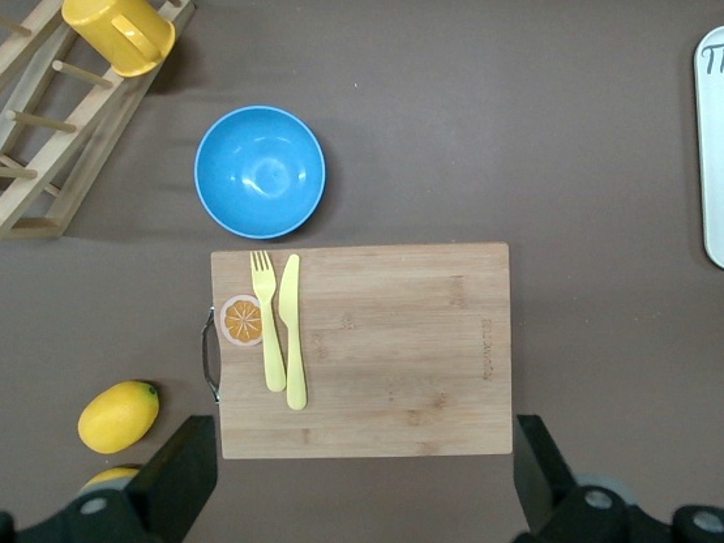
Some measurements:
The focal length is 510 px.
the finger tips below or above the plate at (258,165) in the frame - Below.
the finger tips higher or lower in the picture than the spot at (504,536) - Higher.
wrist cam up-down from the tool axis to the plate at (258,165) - 10.4 cm up.
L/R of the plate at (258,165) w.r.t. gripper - Left.
